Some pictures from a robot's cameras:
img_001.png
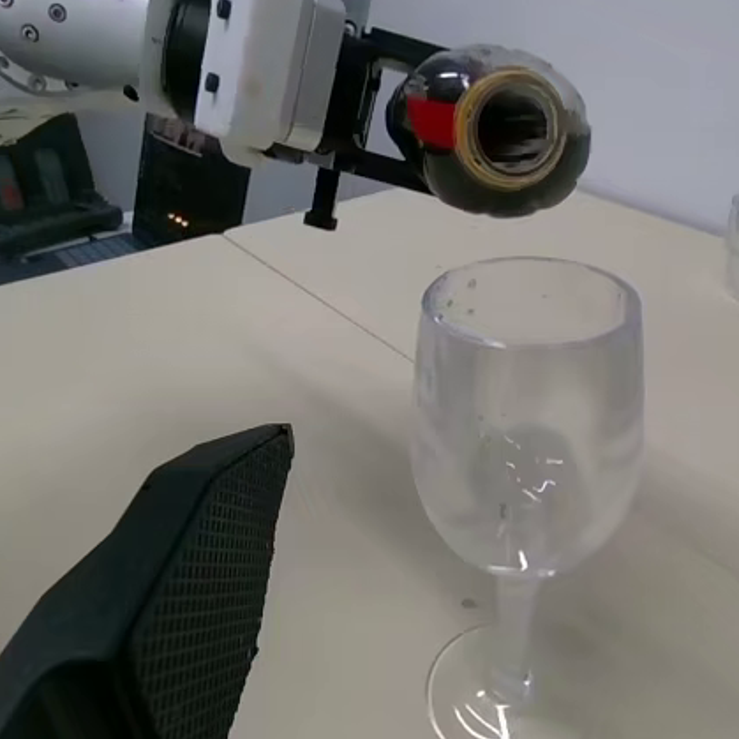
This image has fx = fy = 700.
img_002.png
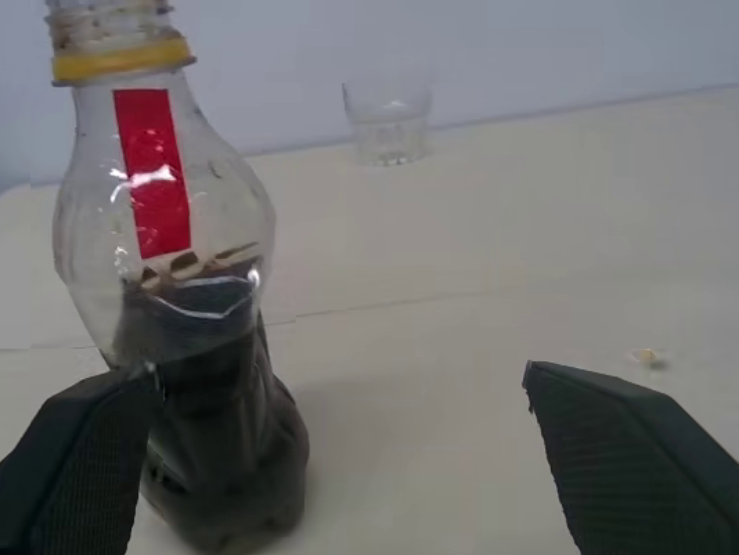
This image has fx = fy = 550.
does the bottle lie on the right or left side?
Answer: left
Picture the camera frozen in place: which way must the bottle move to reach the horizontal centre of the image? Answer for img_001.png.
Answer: left
